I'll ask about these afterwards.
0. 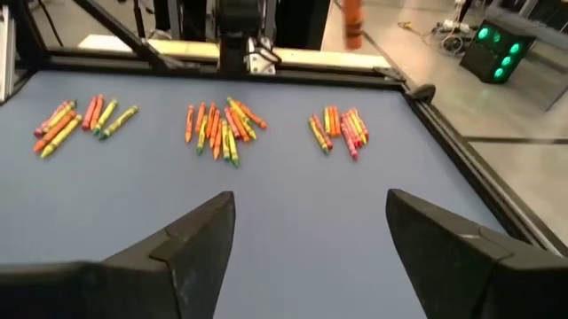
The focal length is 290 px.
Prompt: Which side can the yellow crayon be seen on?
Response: left

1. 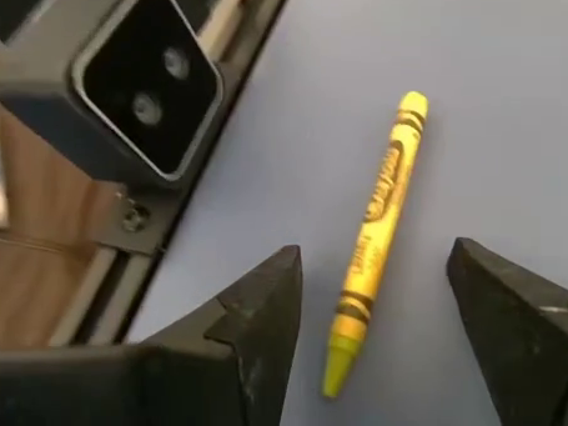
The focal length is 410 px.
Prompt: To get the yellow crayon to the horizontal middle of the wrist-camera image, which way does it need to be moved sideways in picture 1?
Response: left

